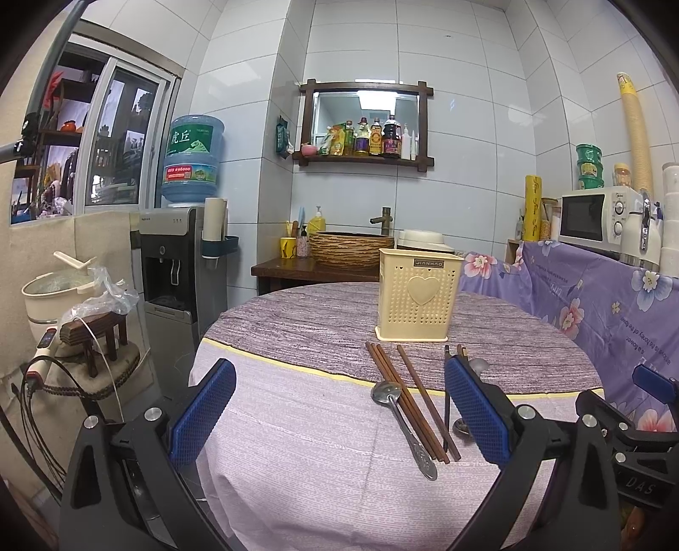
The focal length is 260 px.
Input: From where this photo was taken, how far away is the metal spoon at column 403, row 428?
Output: 23.5 centimetres
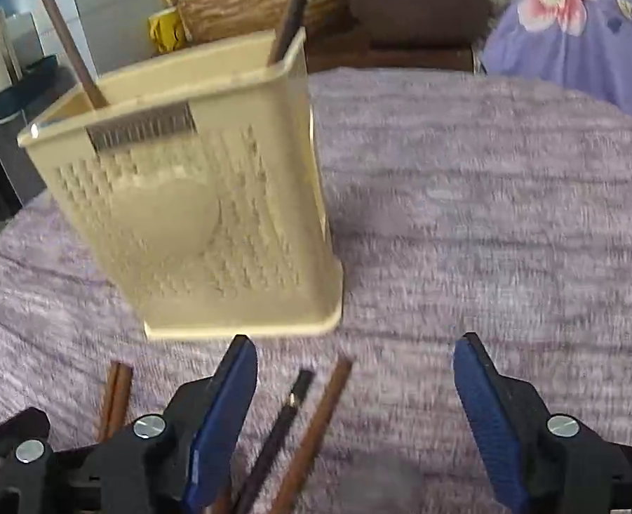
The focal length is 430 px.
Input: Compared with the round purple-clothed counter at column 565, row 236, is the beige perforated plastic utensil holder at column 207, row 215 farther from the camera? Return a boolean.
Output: false
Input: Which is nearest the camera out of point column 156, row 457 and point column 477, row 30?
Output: point column 156, row 457
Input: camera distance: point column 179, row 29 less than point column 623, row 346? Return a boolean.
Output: false
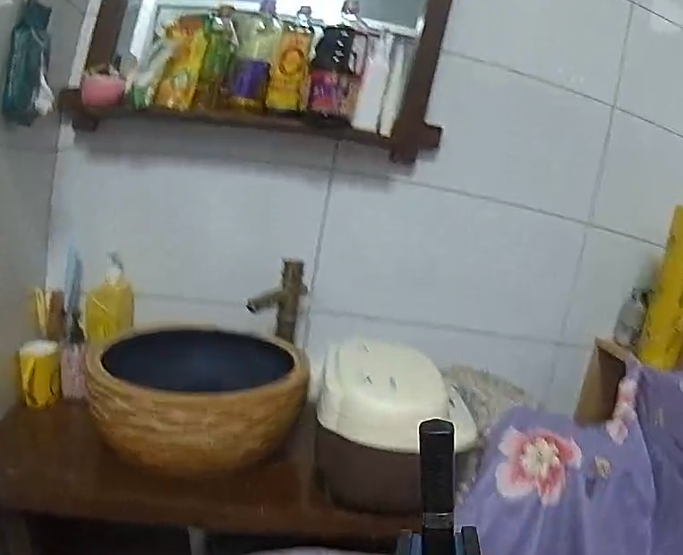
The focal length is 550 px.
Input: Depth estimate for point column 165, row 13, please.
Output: 103.9 centimetres
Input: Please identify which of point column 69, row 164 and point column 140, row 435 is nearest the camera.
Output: point column 140, row 435
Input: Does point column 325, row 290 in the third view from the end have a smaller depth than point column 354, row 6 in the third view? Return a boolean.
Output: true
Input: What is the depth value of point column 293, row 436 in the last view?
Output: 94.0 centimetres
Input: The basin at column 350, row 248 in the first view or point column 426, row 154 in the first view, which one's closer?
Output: the basin at column 350, row 248 in the first view
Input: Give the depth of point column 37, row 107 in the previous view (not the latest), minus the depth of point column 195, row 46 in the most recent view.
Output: -15.5 centimetres
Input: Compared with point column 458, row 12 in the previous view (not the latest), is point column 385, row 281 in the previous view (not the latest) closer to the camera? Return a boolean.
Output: true
